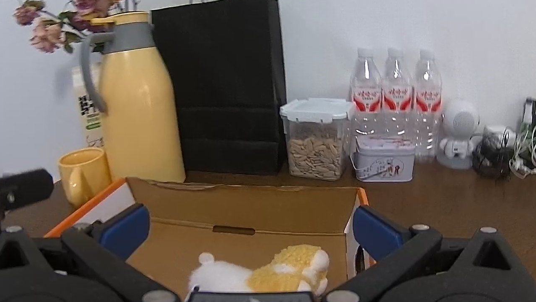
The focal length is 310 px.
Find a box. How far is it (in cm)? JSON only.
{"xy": [318, 126], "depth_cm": 52.0}
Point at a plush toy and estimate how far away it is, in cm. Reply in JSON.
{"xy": [299, 267], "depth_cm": 25.3}
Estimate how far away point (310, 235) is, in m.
0.387
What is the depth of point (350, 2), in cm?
56.8
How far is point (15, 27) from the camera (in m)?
0.823
